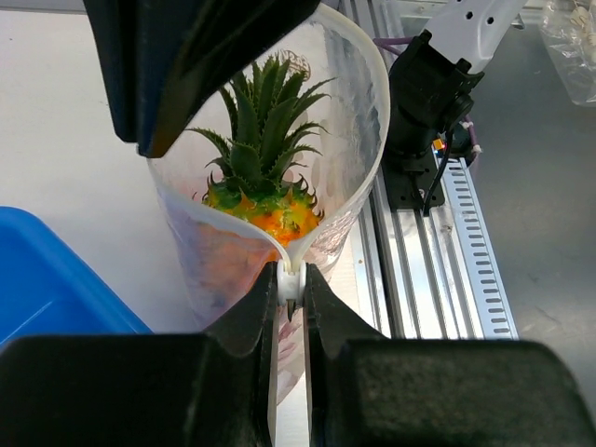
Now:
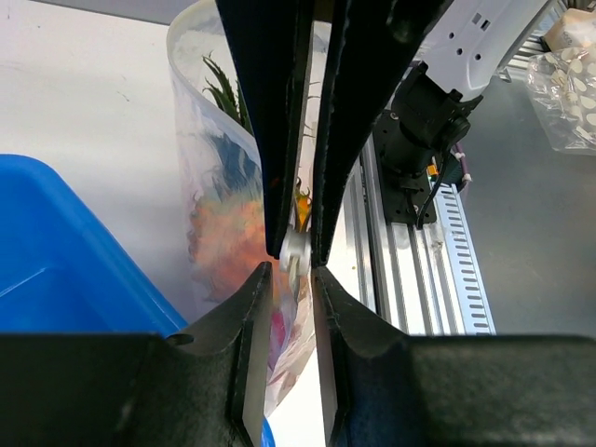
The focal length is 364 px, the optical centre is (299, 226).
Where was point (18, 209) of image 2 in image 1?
[13, 256]
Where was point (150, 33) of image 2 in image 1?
hidden
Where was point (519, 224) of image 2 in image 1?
[534, 195]
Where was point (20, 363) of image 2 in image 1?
on the gripper
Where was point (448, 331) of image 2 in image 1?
[461, 319]
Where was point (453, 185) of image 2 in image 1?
[461, 160]
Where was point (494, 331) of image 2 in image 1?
[509, 315]
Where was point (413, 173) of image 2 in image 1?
[417, 153]
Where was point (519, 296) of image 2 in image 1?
[536, 274]
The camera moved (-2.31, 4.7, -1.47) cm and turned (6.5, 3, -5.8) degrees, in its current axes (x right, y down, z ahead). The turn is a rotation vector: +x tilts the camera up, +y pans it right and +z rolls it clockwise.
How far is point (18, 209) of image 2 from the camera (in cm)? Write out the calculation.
In image 1: (13, 256)
Lens distortion: small
With the camera's turn undone = (13, 256) rotated by (-6.5, -3, 5.8) degrees = (-27, 268)
Shift in y = 268 - 209 = 59 px
Pixels from centre = 268 - 226 = 42 px
Depth = (focal length × move down - pixels from centre × move ahead) / shift = (364 × 4.7 - 42 × (-1.47)) / 59 = (1710.8 - (-61.74)) / 59 = 1772.54 / 59 = 30.0 cm
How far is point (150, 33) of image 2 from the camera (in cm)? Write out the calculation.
In image 1: hidden, so can't triangulate
Depth ≈ 56.2 cm
